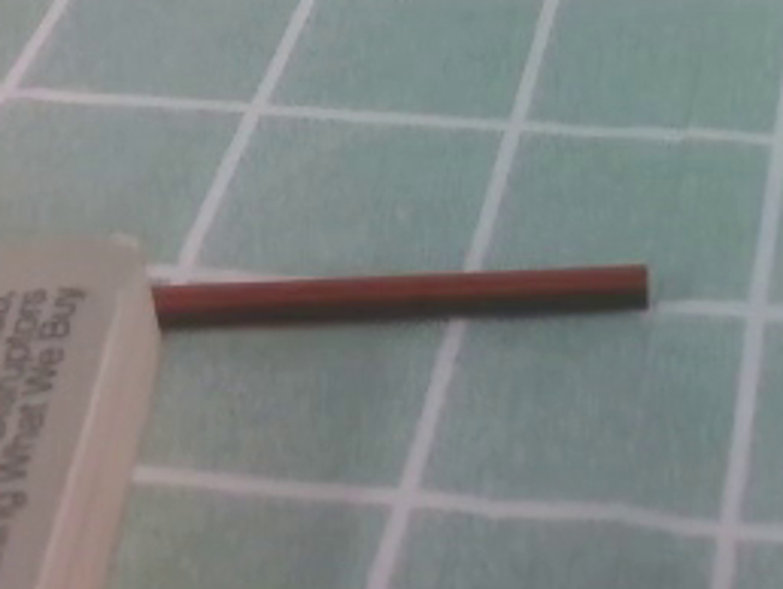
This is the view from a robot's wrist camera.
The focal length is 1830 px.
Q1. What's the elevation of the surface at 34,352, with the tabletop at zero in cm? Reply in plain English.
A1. It's 2.4 centimetres up.

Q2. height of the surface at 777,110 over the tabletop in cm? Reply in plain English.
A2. It's 0.0 centimetres up.

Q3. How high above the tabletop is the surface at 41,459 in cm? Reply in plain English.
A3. It's 2.4 centimetres up.

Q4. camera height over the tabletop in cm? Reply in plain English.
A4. It's 21.9 centimetres up.

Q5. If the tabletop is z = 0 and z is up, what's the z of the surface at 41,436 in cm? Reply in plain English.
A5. It's 2.4 centimetres up.

